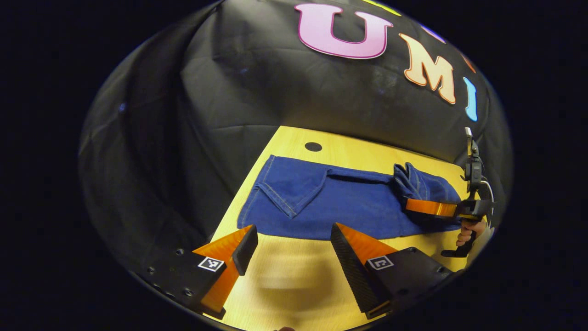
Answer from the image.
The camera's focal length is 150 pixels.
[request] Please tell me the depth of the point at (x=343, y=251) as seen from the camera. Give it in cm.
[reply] around 9.7 centimetres
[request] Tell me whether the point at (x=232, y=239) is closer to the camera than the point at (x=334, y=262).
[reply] yes
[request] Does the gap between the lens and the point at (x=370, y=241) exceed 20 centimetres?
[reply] no
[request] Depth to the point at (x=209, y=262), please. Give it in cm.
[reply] around 6.0 centimetres
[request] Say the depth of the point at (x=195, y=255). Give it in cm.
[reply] around 6.3 centimetres
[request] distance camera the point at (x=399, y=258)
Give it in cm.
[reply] around 5.6 centimetres
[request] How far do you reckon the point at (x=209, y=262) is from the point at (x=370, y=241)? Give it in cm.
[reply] around 12.0 centimetres
